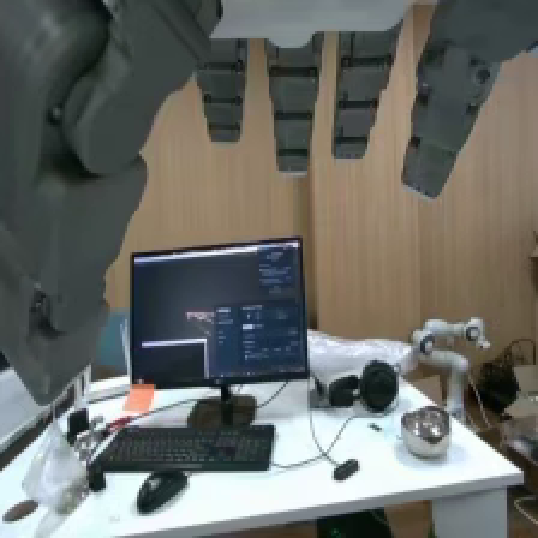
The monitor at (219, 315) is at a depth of 101.7 centimeters.
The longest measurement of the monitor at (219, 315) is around 53.9 centimeters.
